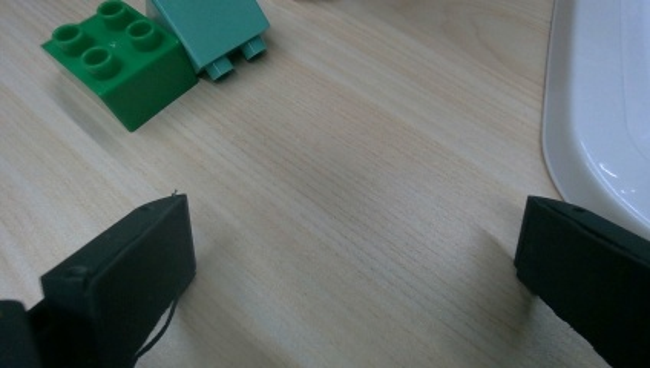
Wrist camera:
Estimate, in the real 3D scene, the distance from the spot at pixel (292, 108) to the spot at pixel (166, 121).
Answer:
About 4.6 centimetres.
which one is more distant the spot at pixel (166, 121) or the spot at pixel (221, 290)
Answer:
Farther: the spot at pixel (166, 121)
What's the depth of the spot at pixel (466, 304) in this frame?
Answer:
Estimated at 9.3 centimetres.
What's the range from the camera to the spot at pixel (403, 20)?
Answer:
The camera is 14.6 centimetres from the spot at pixel (403, 20).
